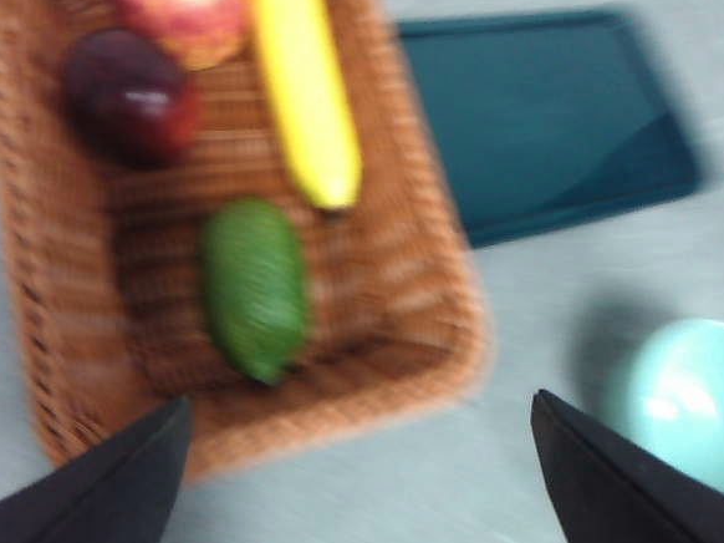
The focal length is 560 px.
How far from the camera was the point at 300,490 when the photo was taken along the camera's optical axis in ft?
0.94

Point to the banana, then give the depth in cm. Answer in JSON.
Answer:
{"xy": [305, 92], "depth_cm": 30.0}

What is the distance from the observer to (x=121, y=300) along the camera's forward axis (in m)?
0.29

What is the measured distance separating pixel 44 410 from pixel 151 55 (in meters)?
0.16

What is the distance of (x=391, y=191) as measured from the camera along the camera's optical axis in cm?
30.7

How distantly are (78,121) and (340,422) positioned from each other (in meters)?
0.19

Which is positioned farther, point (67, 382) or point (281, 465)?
point (281, 465)

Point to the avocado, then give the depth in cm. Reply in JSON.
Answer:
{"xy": [251, 288], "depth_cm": 25.4}

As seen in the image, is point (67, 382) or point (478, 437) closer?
point (67, 382)

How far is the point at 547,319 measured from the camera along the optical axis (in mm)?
354

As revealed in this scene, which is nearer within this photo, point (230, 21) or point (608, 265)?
point (230, 21)

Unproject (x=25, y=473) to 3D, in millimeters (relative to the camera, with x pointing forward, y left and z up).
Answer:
(261, 154, -93)

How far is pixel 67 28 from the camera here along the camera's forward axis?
0.31 meters

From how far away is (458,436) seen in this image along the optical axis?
1.036ft

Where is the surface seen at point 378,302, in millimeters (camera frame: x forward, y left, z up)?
(317, -9, -17)

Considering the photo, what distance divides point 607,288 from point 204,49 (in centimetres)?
28.4

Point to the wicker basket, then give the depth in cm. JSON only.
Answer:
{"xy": [31, 346], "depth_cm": 22.1}

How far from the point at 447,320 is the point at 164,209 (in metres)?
0.16

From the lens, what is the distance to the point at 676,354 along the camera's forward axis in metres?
0.37

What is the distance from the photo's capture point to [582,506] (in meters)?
0.10
